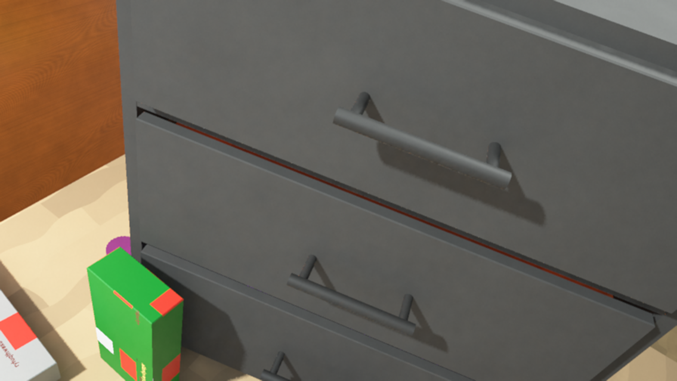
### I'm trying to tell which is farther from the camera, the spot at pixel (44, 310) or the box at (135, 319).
the spot at pixel (44, 310)

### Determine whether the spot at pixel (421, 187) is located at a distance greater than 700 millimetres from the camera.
no

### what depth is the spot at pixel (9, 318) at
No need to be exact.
561 millimetres

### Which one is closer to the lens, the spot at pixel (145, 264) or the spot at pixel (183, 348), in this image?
the spot at pixel (145, 264)

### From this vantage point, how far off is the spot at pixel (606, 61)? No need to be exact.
271 millimetres

